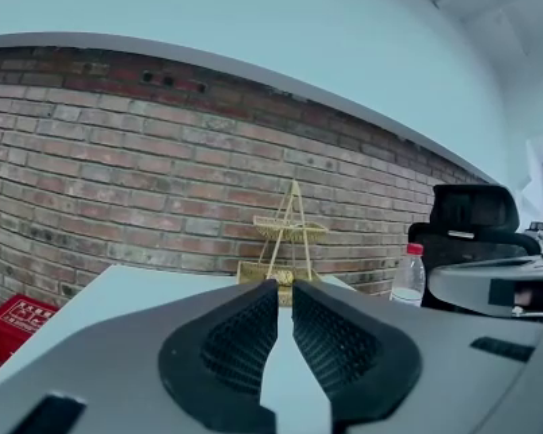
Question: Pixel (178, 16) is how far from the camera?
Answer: 40.5 centimetres

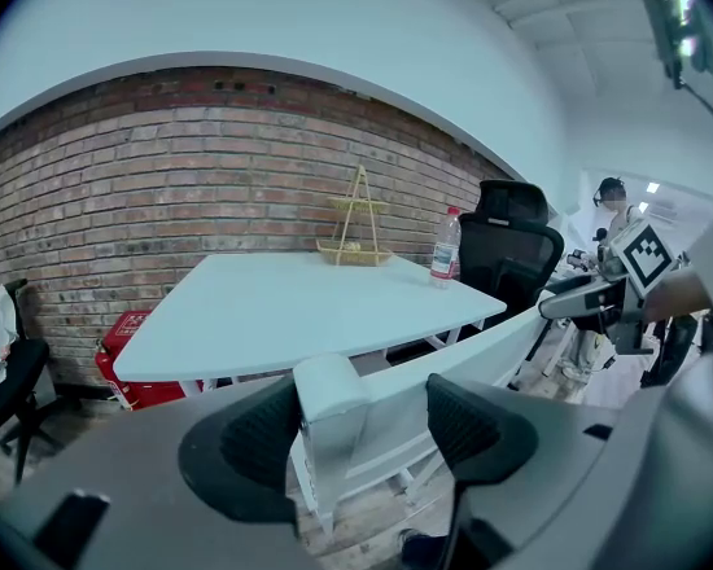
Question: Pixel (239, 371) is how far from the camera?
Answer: 20.0 centimetres

